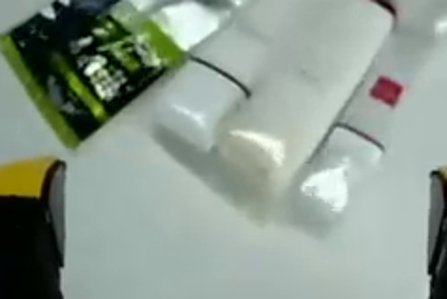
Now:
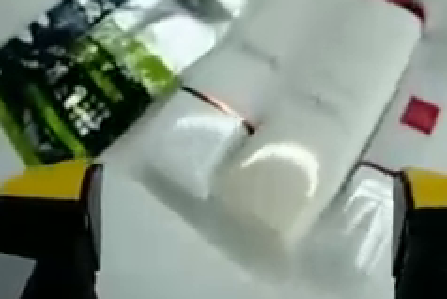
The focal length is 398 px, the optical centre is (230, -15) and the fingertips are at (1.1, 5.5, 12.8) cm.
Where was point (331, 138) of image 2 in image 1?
[312, 104]
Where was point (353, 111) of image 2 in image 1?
[331, 84]
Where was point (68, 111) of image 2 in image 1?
[89, 77]
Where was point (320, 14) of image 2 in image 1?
[307, 5]
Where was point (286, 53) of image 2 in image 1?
[278, 36]
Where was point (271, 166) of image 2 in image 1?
[262, 126]
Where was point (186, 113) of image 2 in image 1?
[193, 81]
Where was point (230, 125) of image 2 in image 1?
[230, 90]
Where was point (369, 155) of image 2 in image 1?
[343, 119]
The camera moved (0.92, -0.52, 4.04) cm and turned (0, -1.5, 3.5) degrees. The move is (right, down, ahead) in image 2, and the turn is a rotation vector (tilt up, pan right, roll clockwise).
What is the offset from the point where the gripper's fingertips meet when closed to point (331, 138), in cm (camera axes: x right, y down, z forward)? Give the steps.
In image 1: (312, 104)
Lens distortion: too large to triangulate
Depth by eye ~ 14.1 cm
Right of the camera ~ 3.9 cm
Down from the camera ~ 5.9 cm
Offset = (right, down, depth) - fingertips = (3.9, 5.9, 14.1) - (1.1, 5.5, 12.8) = (2.8, 0.4, 1.3) cm
Between the fingers? maybe
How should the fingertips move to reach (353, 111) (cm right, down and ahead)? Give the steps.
In image 1: (331, 84)
Lens distortion: too large to triangulate
Depth by eye ~ 14.8 cm
Right of the camera ~ 4.9 cm
Down from the camera ~ 5.1 cm
Offset = (right, down, depth) - fingertips = (4.9, 5.1, 14.8) - (1.1, 5.5, 12.8) = (3.8, -0.4, 2.0) cm
Between the fingers? no
